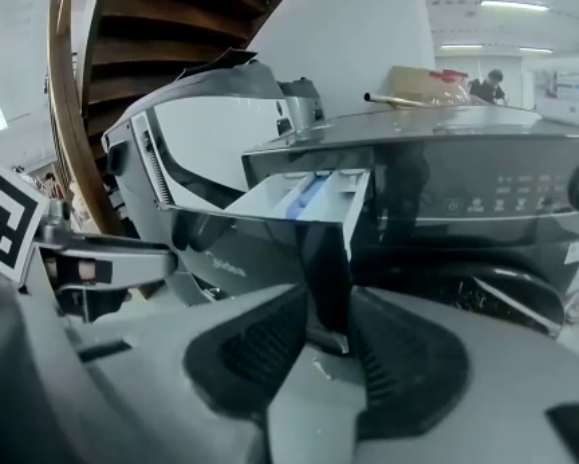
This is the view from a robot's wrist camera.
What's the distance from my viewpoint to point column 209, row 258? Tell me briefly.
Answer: Around 15 cm.
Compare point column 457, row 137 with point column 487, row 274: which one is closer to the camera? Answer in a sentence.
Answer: Point column 457, row 137 is closer.
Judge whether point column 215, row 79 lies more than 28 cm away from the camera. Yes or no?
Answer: Yes
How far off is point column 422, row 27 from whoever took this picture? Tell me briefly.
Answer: 79 cm.
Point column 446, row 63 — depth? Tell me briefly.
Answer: 241 cm, roughly.
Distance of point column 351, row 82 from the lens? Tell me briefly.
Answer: 118 cm from the camera.
